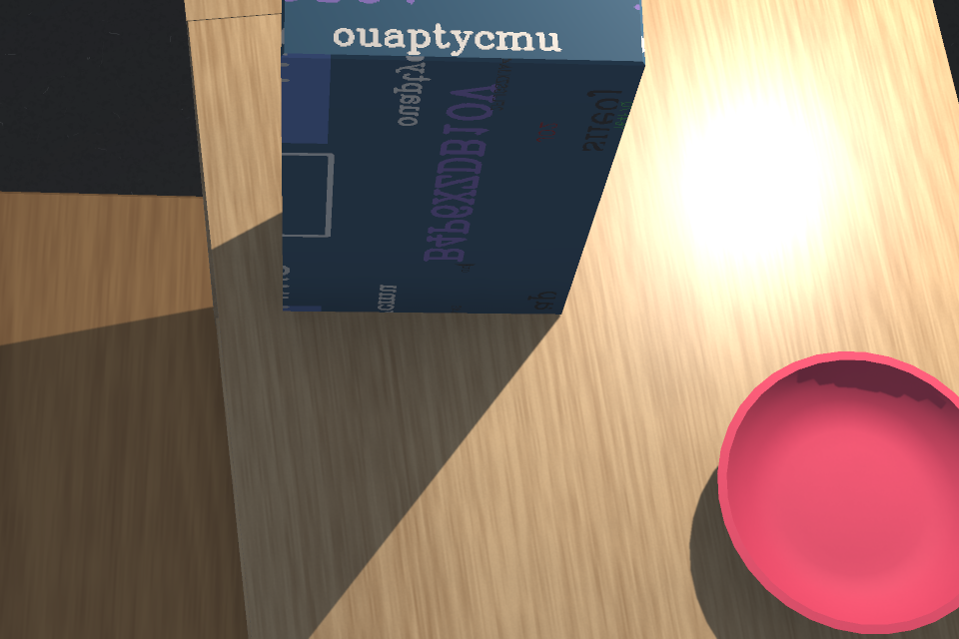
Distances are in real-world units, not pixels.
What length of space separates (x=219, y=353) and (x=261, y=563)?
33.7cm

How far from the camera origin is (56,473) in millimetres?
953

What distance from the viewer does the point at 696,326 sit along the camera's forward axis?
687 mm

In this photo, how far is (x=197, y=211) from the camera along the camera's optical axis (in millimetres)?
1008

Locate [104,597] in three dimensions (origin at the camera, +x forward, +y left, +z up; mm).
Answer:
(933, 173, -128)

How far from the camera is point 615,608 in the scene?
0.649 meters

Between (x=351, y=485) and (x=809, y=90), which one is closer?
(x=351, y=485)

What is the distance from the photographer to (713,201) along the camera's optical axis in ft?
2.314

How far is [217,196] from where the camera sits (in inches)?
27.15

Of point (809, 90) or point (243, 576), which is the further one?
point (243, 576)

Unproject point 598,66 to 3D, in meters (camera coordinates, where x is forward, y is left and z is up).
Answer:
(0.522, -0.031, 0.065)

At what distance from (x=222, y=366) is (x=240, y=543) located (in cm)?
8.8

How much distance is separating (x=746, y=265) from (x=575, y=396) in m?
0.078

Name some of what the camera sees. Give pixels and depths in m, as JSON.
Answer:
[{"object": "bowl", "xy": [848, 491], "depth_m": 0.666}]

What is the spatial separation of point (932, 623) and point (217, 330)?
430 millimetres

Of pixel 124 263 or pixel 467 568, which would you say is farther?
pixel 124 263

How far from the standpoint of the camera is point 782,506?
2.172 ft

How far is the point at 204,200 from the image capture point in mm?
852
